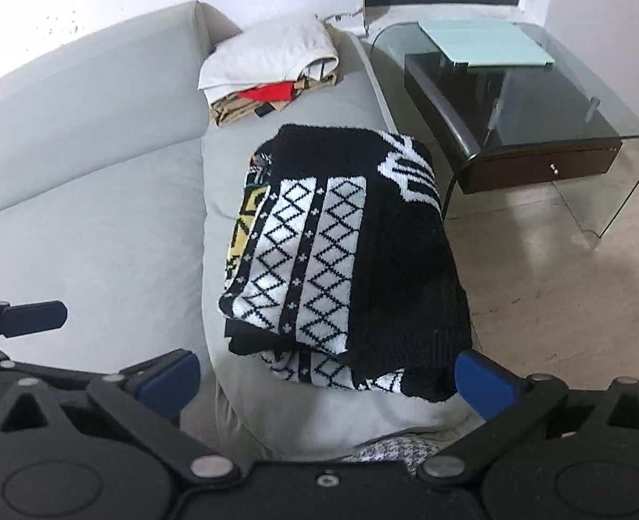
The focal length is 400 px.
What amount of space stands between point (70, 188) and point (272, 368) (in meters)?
0.600

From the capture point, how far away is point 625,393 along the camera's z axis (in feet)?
0.228

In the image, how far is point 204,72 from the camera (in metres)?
0.601

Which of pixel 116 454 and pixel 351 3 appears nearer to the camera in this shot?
pixel 116 454

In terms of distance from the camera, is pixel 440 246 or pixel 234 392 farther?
pixel 234 392

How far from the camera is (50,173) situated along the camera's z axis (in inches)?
26.84

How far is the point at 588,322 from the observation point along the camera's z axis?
78.7 cm

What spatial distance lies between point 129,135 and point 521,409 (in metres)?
0.775

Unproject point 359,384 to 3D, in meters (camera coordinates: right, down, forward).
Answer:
(0.037, 0.116, 0.358)

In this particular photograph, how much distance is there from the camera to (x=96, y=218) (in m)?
0.625

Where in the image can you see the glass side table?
(535, 105)

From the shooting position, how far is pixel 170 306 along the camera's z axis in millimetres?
516

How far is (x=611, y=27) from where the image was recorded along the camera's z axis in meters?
0.766

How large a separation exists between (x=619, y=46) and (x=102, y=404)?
4.549 ft

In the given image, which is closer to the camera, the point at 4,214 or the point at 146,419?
the point at 146,419

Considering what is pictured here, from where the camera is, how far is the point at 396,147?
0.414 m

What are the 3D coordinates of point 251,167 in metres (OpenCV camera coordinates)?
(-0.081, -0.109, 0.461)

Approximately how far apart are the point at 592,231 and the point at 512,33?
0.553 metres
